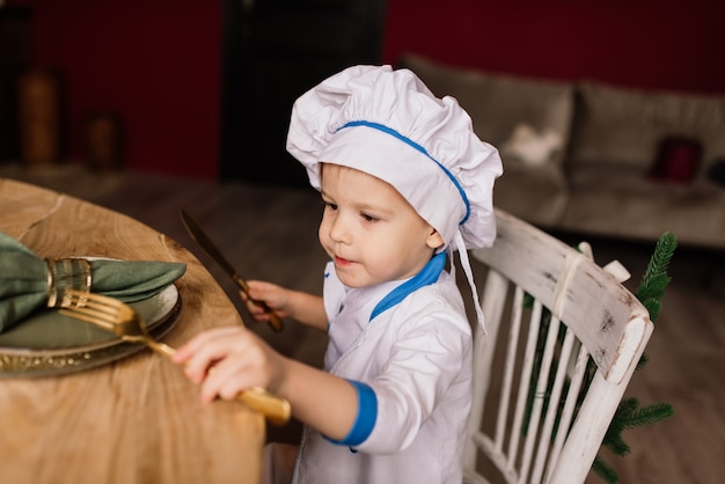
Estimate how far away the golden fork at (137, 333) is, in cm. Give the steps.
Opposite edges: (63, 292), (290, 411)
Physical size ≈ 26.2 cm
Size in pixels = √((290 − 63)² + (411 − 292)²) = 256 px
Focal length ≈ 690 px
Distance = focal length × physical size ÷ size in pixels = 690 × 26.2 ÷ 256 = 70.6 cm
